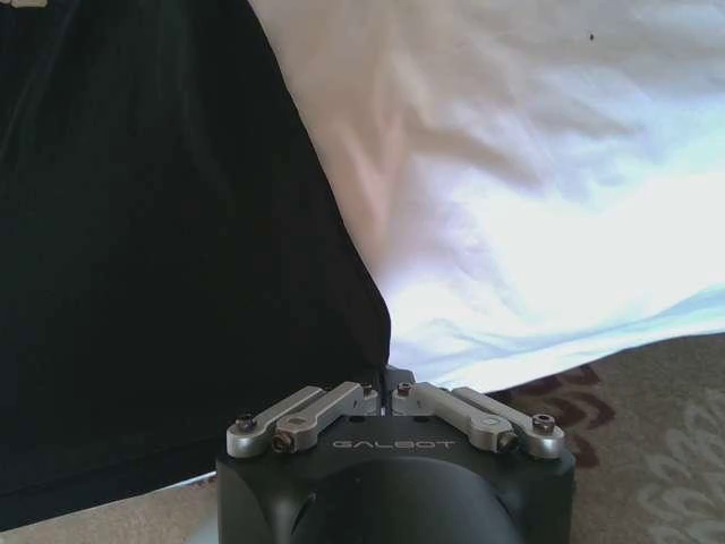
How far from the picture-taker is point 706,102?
0.704 feet
